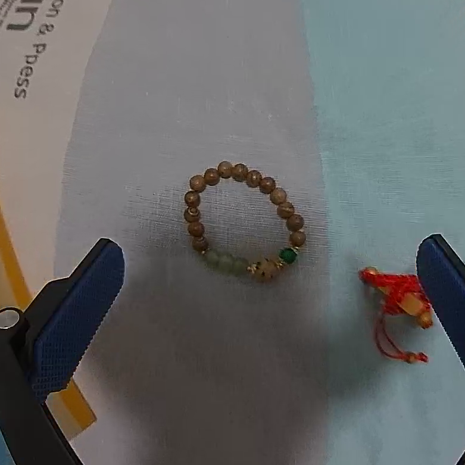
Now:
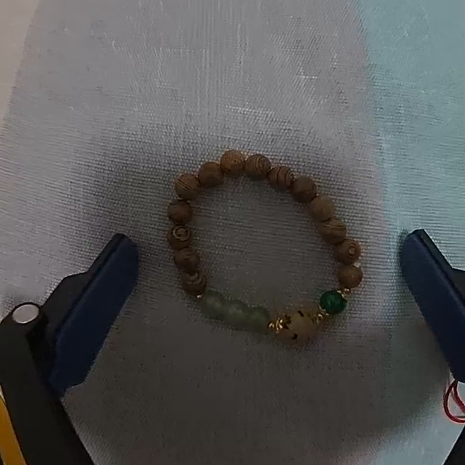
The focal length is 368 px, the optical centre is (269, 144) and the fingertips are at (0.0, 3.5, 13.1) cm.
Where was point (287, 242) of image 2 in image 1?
[258, 218]
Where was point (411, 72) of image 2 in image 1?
[344, 109]
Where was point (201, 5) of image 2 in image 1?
[204, 67]
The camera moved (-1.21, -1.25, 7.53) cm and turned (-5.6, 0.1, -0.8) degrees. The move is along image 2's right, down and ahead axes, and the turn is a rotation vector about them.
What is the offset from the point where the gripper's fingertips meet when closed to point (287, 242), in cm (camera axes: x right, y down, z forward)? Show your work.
In image 1: (258, 218)
Lens distortion: small
With the camera's turn undone = (258, 218) rotated by (5.6, -0.1, 0.8) degrees = (257, 181)
Parallax in y = 181 - 242 = -61 px
Pixels from centre = 181 - 144 = 37 px
Depth = (focal length * move down - pixels from centre * move ahead) / parallax = (368 * (-1.25) - 37 * 7.53) / (-61) = (-460 - 278.61) / (-61) = -738.61 / (-61) = 12.1 cm
Right of the camera = (x - centre x) * depth / focal length = (287 - 269) * 12.1 / 368 = 0.6 cm
Down from the camera = (y - centre y) * depth / focal length = (242 - 144) * 12.1 / 368 = 3.2 cm
Offset = (right, down, depth) - fingertips = (0.6, 3.2, 12.1) - (0.0, 3.5, 13.1) = (0.6, -0.3, -1.0) cm
Between the fingers? yes
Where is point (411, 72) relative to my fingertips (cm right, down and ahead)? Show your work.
In image 1: (344, 109)
Lens distortion: too large to triangulate
Estimated depth: about 13.6 cm
Right of the camera: about 5.6 cm
Down from the camera: about -2.9 cm
Offset = (right, down, depth) - fingertips = (5.6, -2.9, 13.6) - (0.0, 3.5, 13.1) = (5.6, -6.4, 0.5) cm
Between the fingers? no
